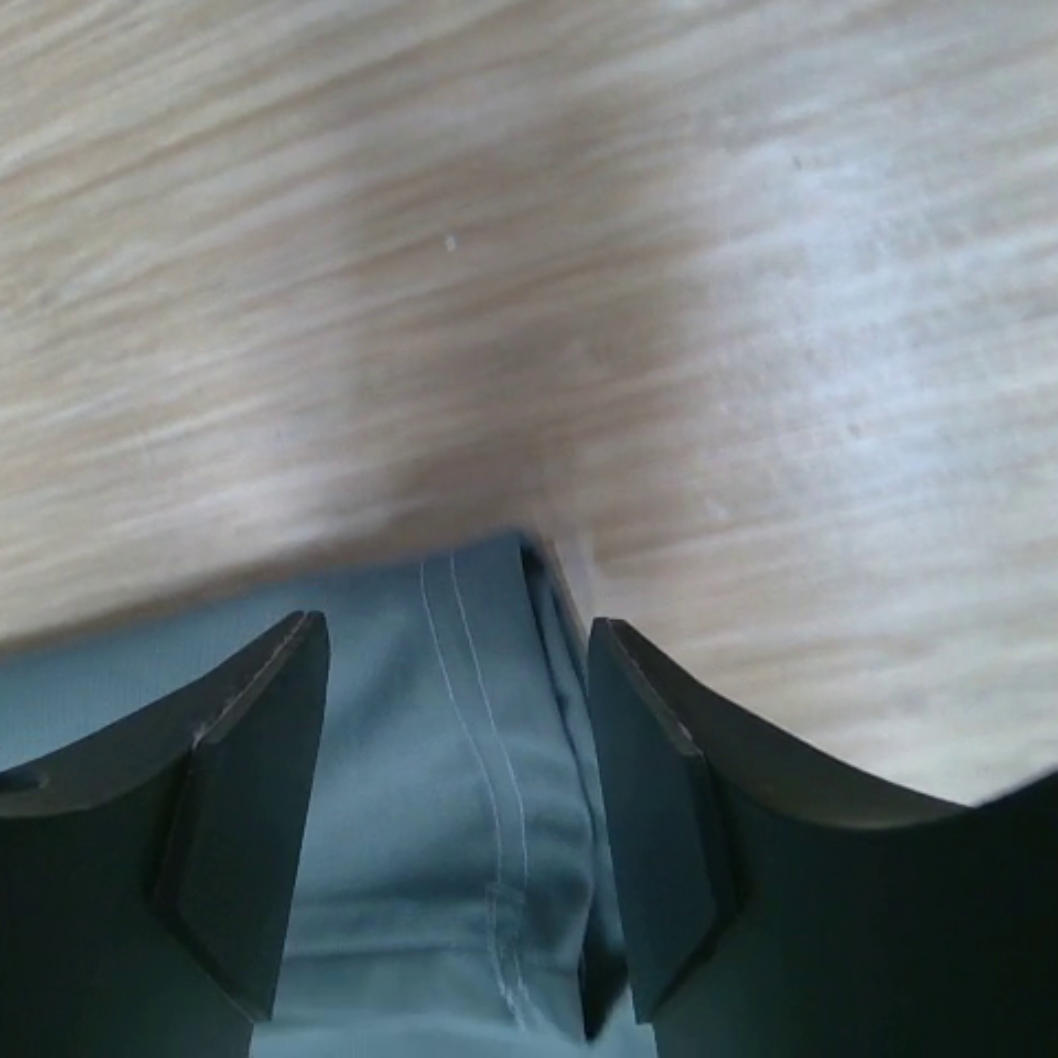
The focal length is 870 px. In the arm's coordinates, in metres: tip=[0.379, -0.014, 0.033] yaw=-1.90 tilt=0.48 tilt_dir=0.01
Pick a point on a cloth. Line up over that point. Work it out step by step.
Cloth: pixel (452, 891)
Going straight down, the gripper lands at: (469, 584)
Error right in the image ≈ -0.003 m
Error up in the image ≈ -0.076 m
Image right, in the arm's axes = (cos(yaw), sin(yaw)) = (cos(-1.90), sin(-1.90)) = (-0.323, -0.946)
Image up, in the arm's axes = (-sin(yaw), cos(yaw)) = (0.946, -0.323)
Move = error right × image right + error up × image up = -0.003 × (-0.323, -0.946) + (-0.076) × (0.946, -0.323) = (-0.071, 0.027) m
Goal = tip + move = (0.379, -0.014) + (-0.071, 0.027) = (0.308, 0.013) m
Length of the move = √((-0.071)² + 0.027²) = 0.076 m
Lined up before moving (within 0.02 m)? 0.076 ≥ 0.02, so no
